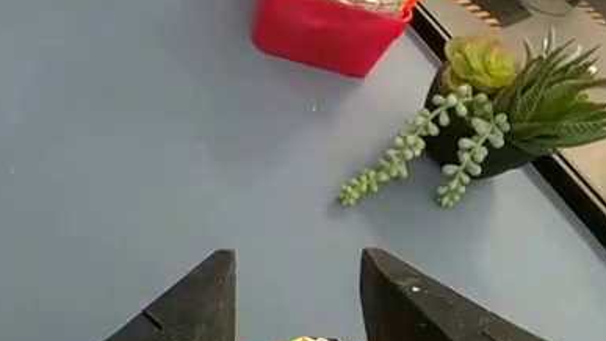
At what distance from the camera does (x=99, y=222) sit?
27.8 cm

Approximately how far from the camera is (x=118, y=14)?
41.2cm

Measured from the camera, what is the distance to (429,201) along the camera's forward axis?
1.278 feet

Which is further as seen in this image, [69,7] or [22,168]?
[69,7]

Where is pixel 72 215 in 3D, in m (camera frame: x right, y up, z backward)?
(-0.129, -0.025, -0.276)

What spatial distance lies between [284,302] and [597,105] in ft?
0.79

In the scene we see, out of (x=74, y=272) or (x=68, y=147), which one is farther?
(x=68, y=147)

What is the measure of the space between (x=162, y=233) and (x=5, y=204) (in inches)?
3.39

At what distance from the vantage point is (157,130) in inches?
13.43

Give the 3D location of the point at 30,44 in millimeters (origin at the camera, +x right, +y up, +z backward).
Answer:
(-195, 91, -354)

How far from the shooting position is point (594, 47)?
9.877ft

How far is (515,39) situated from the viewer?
108.95 inches

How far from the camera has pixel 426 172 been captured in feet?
1.35

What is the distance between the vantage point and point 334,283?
30.9 centimetres

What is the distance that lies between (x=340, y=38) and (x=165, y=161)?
192mm

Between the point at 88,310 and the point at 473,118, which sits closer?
the point at 88,310

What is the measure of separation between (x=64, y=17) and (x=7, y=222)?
19.7 centimetres
